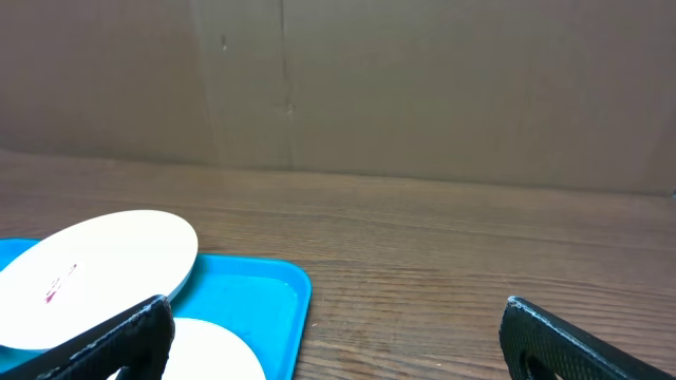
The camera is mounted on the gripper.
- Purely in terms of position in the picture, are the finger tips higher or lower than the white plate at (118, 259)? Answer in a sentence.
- The finger tips are lower in the picture.
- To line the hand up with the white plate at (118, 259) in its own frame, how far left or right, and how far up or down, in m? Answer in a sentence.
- It's 0.243 metres to the left and 0.158 metres down in the gripper's frame.
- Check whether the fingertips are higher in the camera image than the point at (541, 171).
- No.
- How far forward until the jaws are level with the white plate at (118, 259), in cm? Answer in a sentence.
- Ignoring sideways offset, the white plate at (118, 259) is ahead of the fingertips along the gripper's pointing direction by 23.9 centimetres.
